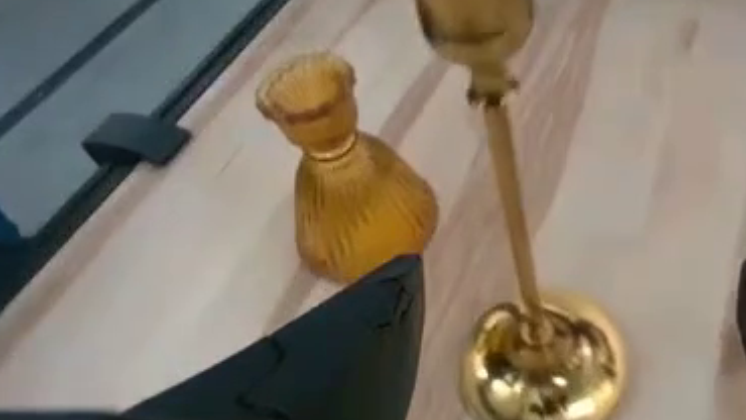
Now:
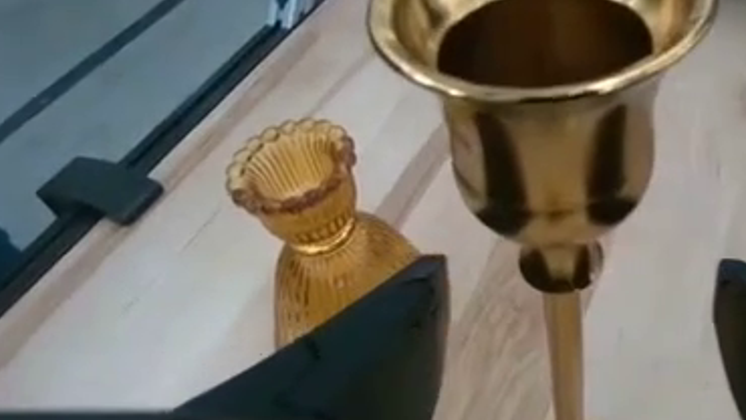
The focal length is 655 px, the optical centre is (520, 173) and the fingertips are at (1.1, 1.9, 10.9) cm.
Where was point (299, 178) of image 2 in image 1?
[313, 96]
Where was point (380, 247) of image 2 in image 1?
[380, 162]
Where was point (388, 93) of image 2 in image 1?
[382, 43]
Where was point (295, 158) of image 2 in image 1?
[307, 82]
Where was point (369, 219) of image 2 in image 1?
[370, 139]
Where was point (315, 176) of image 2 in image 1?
[325, 94]
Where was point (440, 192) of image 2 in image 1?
[428, 121]
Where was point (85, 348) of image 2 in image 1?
[133, 273]
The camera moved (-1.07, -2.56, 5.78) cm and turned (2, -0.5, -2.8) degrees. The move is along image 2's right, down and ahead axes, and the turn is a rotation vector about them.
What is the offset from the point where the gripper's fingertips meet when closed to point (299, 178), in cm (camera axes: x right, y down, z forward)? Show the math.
Match in image 1: (313, 96)
Lens distortion: small
Corrected for the turn = (313, 96) rotated by (-2, 0.5, 2.8) degrees = (323, 109)
Parallax in y = 109 − 178 = -69 px
Pixels from centre = 109 − 173 = -64 px
Depth = (focal length × move down − pixels from centre × move ahead) ÷ parallax = (655 × (-2.56) − (-64) × 5.78) ÷ (-69) = (-1676.8 − (-369.92)) ÷ (-69) = -1306.88 ÷ (-69) = 18.9 cm
Right of the camera = (x − centre x) × depth ÷ focal length = (299 − 520) × 18.9 ÷ 655 = -6.4 cm
Down from the camera = (y − centre y) × depth ÷ focal length = (178 − 173) × 18.9 ÷ 655 = 0.1 cm
Offset = (right, down, depth) − fingertips = (-6.4, 0.1, 18.9) − (1.1, 1.9, 10.9) = (-7.5, -1.8, 8.0) cm
Would closing now pinch that exact spot? no
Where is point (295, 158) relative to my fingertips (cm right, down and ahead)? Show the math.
Match in image 1: (307, 82)
Lens distortion: small
Corrected for the turn = (307, 82) rotated by (-2, 0.5, 2.8) degrees = (318, 95)
Parallax in y = 95 − 158 = -63 px
Pixels from centre = 95 − 173 = -78 px
Depth = (focal length × move down − pixels from centre × move ahead) ÷ parallax = (655 × (-2.56) − (-78) × 5.78) ÷ (-63) = (-1676.8 − (-450.84)) ÷ (-63) = -1225.96 ÷ (-63) = 19.5 cm
Right of the camera = (x − centre x) × depth ÷ focal length = (295 − 520) × 19.5 ÷ 655 = -6.7 cm
Down from the camera = (y − centre y) × depth ÷ focal length = (158 − 173) × 19.5 ÷ 655 = -0.4 cm
Offset = (right, down, depth) − fingertips = (-6.7, -0.4, 19.5) − (1.1, 1.9, 10.9) = (-7.8, -2.3, 8.6) cm
Would closing now pinch that exact spot? no
